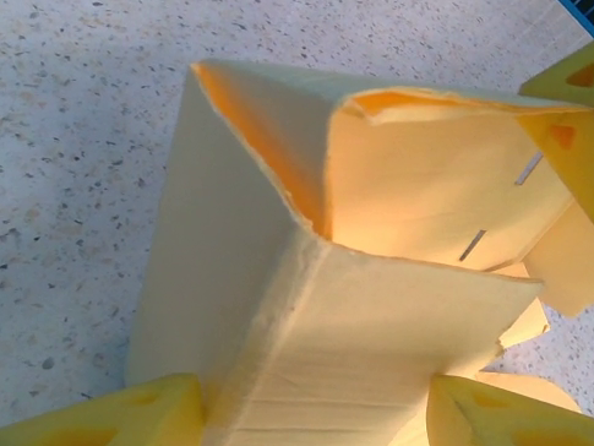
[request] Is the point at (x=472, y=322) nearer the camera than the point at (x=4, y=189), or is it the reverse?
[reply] the point at (x=472, y=322)
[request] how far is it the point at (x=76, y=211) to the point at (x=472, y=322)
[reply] around 13.9 centimeters
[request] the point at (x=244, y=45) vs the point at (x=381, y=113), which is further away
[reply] the point at (x=244, y=45)
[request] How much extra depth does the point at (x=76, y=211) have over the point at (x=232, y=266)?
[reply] around 9.1 centimeters
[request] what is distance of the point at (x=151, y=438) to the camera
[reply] around 6.7 centimeters
